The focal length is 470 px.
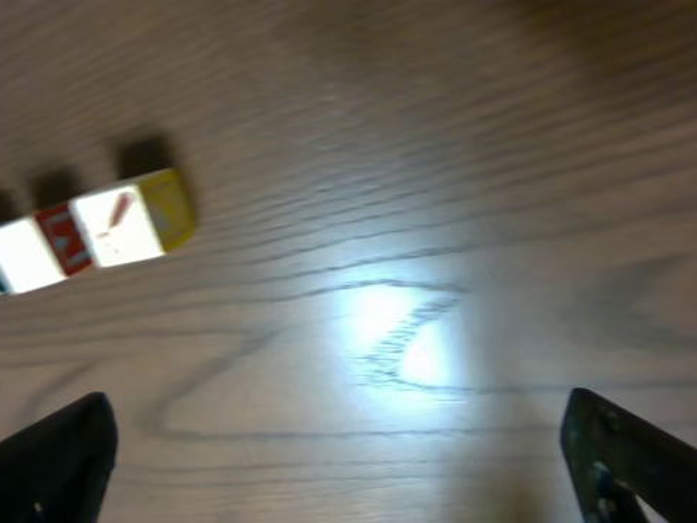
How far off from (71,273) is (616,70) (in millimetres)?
220

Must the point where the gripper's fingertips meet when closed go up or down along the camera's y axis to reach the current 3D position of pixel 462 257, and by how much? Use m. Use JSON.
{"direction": "up", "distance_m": 0.036}

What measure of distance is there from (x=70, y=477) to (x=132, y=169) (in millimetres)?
148

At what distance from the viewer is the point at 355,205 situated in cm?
18.7

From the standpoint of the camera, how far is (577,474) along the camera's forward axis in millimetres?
91

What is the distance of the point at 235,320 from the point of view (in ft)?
0.719

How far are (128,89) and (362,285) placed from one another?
12.5 cm

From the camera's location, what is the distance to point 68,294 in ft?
0.767

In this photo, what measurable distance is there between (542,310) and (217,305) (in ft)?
0.462

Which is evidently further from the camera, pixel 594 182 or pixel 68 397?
pixel 68 397

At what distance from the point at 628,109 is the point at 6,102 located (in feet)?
0.810

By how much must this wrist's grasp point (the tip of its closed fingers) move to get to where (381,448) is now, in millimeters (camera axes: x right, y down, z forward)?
(20, 56, 135)

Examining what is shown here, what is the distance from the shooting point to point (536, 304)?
7.38 inches

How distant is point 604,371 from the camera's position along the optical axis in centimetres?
19.2

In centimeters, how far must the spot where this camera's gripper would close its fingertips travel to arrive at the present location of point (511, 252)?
11.6

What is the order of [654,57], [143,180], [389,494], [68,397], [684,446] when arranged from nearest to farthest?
[684,446]
[654,57]
[143,180]
[389,494]
[68,397]

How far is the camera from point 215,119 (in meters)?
0.185

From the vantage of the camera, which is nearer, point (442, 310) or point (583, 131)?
point (583, 131)

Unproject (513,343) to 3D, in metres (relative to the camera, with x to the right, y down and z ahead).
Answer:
(0.067, 0.034, 0.195)

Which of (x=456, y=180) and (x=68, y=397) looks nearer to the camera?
(x=456, y=180)

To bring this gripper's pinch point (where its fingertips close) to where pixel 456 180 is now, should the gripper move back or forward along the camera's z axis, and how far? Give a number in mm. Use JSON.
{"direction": "forward", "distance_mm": 81}

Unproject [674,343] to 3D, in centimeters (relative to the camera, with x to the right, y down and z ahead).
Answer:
(12.4, 3.1, 18.3)

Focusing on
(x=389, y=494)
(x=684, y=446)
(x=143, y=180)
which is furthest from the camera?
(x=389, y=494)

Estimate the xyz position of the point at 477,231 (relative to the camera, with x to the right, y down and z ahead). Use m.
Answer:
(0.049, -0.011, 0.182)

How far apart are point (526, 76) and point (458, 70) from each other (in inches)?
0.88

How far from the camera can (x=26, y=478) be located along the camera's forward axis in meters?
0.071

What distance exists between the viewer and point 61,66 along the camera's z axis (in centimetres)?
18.9
